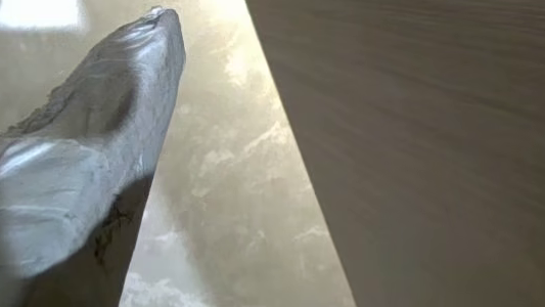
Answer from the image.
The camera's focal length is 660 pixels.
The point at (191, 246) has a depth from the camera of 63.2 centimetres.
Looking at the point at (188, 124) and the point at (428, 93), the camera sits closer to the point at (428, 93).
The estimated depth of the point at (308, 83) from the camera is 32.3 centimetres.
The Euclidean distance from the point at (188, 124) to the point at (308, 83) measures 29.8 centimetres.
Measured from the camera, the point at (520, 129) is 17.7 centimetres away.
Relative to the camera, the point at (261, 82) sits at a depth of 62.4 centimetres.
